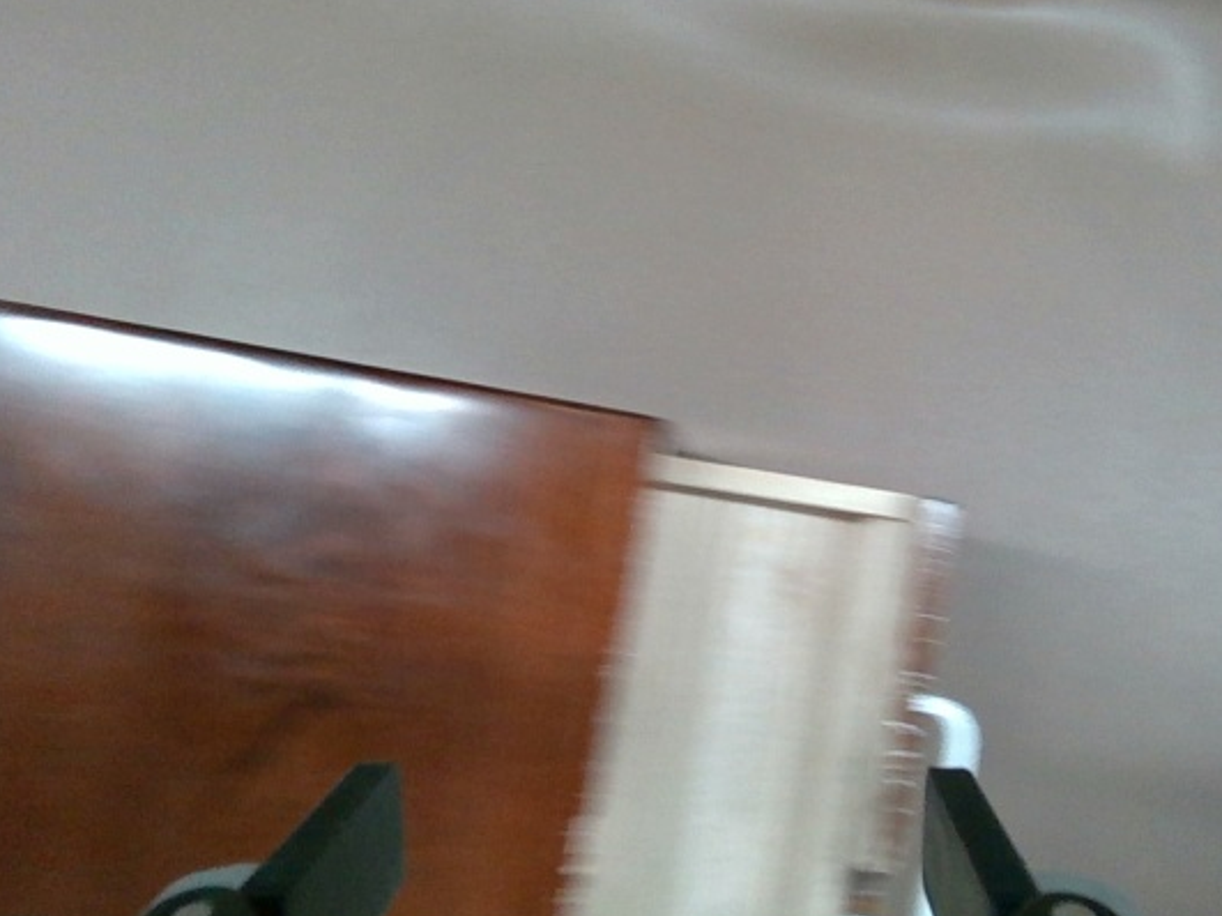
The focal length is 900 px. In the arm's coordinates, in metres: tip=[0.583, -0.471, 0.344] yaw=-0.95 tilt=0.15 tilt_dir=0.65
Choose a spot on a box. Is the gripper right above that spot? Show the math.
Box: at (277, 654)
Where the gripper would land: (705, 620)
Gap right in the image ≈ -0.144 m
Gap up in the image ≈ 0.012 m (measured in the arm's xy plane; from this camera angle, the point appears below the landing spot)
Image right, in the arm's axes = (cos(yaw), sin(yaw)) = (cos(-0.95), sin(-0.95)) = (0.582, -0.813)
Image up, in the arm's axes = (-sin(yaw), cos(yaw)) = (0.813, 0.582)
Move = gap right × image right + gap up × image up = -0.144 × (0.582, -0.813) + 0.012 × (0.813, 0.582) = (-0.074, 0.124) m
Target = tip + move = (0.583, -0.471) + (-0.074, 0.124) = (0.509, -0.347) m
Length of the move = √((-0.074)² + 0.124²) = 0.144 m
Lined up (within 0.02 m)? 0.144 ≥ 0.02, so no
